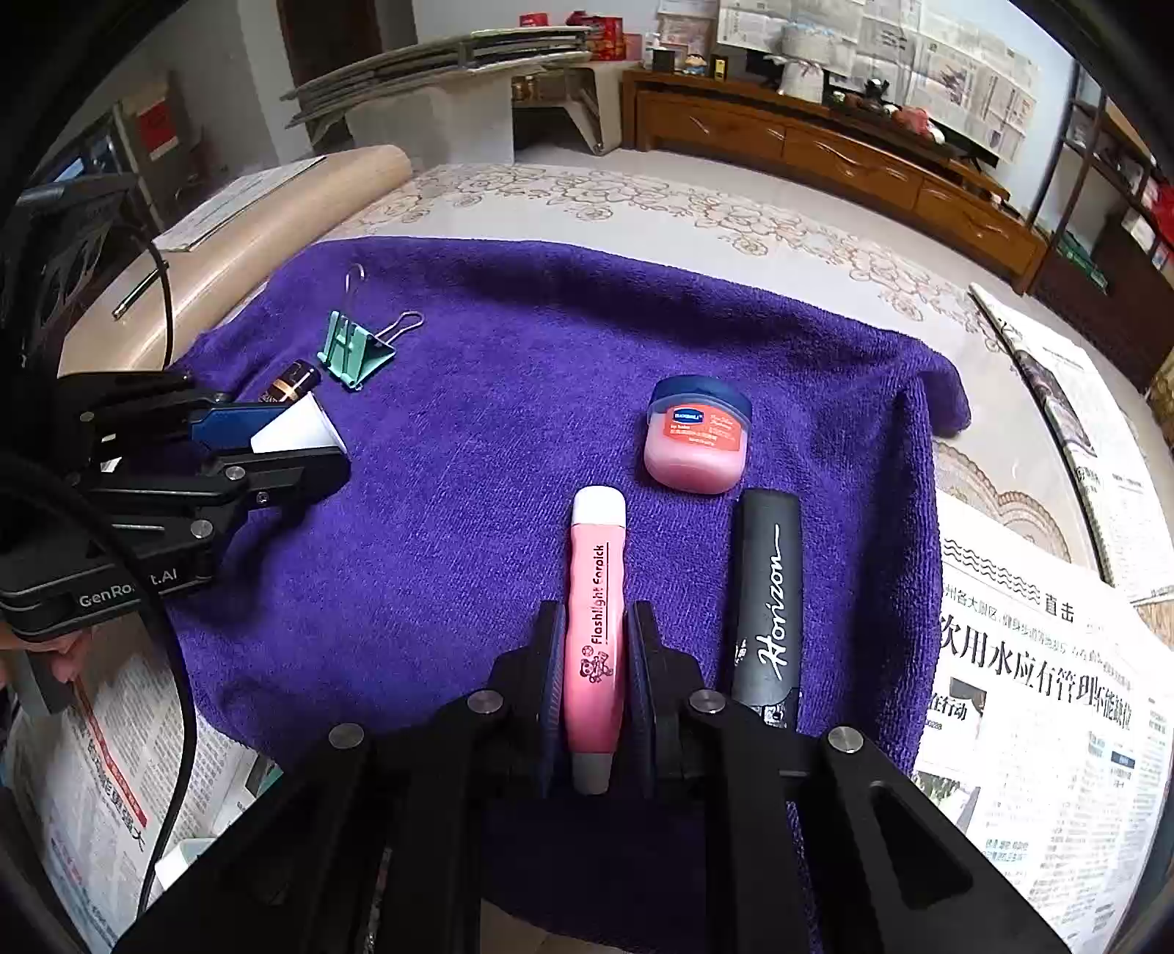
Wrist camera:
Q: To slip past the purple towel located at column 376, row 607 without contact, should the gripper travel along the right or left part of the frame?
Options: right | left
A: right
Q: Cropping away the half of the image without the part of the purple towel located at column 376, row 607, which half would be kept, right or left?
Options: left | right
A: left
